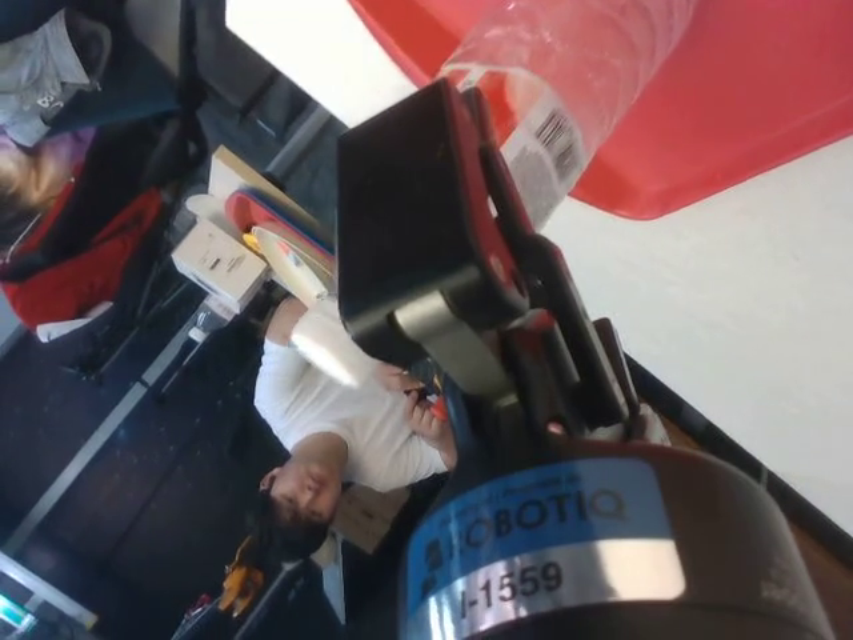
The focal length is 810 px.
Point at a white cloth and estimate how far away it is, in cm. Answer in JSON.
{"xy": [300, 400], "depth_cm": 203.6}
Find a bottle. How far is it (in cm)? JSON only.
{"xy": [561, 67], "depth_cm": 27.8}
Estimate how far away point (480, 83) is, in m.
0.272
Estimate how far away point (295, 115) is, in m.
1.671
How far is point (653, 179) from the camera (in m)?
0.486
